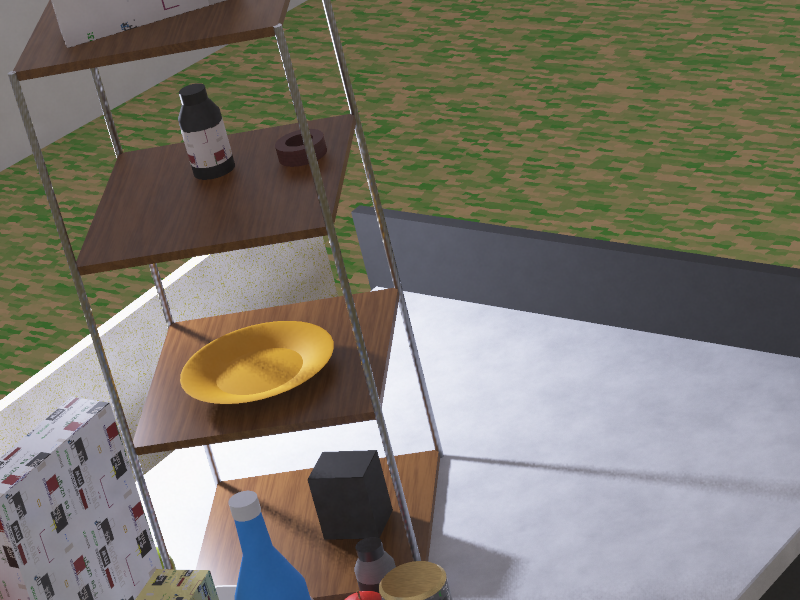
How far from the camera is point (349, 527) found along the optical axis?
117.80 inches

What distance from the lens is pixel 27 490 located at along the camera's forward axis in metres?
2.703

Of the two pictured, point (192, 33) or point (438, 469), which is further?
point (438, 469)

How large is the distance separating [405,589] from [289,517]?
39.6cm

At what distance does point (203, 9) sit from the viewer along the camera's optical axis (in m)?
2.659

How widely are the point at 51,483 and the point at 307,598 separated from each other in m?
0.323

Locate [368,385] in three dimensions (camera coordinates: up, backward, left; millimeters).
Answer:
(-93, -2764, 34)

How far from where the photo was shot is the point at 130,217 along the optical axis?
280.7 cm

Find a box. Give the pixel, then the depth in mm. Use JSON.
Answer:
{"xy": [350, 494], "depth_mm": 2966}

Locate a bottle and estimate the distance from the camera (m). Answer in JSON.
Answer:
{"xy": [204, 134], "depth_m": 2.824}

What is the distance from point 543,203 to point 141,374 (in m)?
2.255

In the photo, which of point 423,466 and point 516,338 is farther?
point 516,338

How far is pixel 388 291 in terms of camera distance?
9.926 feet

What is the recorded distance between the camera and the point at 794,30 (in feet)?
19.760

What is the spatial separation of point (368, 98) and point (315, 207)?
3524mm

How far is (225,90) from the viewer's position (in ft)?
21.241

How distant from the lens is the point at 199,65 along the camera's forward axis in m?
6.665

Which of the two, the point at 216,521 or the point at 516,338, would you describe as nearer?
the point at 216,521

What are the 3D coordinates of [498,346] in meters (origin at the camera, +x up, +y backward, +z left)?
(-0.061, -3.351, -0.130)
